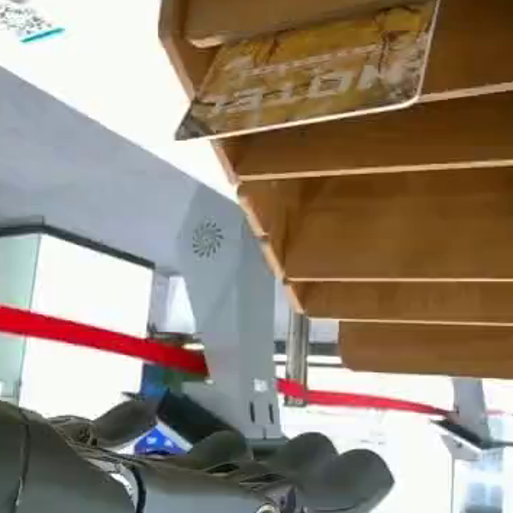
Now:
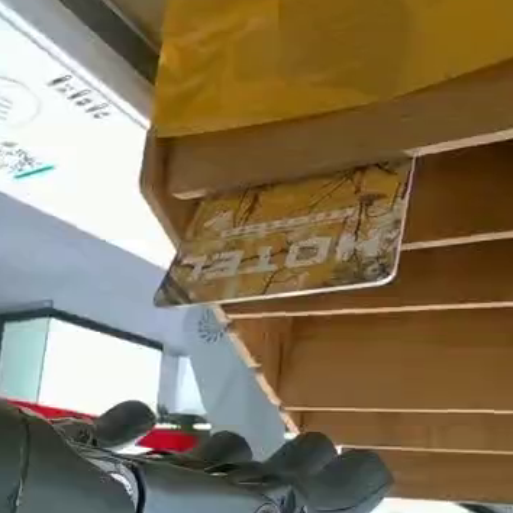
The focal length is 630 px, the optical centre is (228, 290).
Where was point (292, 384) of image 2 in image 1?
[297, 255]
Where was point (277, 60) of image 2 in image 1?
out of view
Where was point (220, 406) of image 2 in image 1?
[213, 320]
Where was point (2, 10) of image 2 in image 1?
out of view
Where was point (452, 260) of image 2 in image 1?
[465, 120]
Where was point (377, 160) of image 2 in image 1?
out of view
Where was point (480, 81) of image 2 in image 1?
out of view
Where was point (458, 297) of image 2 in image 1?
[469, 156]
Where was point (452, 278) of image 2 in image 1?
[464, 138]
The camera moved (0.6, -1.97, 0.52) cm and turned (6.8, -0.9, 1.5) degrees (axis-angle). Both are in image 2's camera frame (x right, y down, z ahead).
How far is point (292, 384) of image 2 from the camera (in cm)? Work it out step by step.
In image 1: (297, 255)
Lens distortion: small
Without the rotation = (297, 255) rotated by (-6.8, 0.9, -1.5) degrees = (307, 328)
Parallax in y = 328 - 384 = -56 px
Pixels from centre = 328 - 290 = 38 px
Depth = (focal length * move down - pixels from centre * move ahead) / parallax = (630 * (-1.97) - 38 * 0.52) / (-56) = (-1241.1 - 19.76) / (-56) = -1260.86 / (-56) = 22.5 cm
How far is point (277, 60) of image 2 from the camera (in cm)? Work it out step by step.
In image 1: out of view, so can't triangulate
Depth by eye: about 15.9 cm
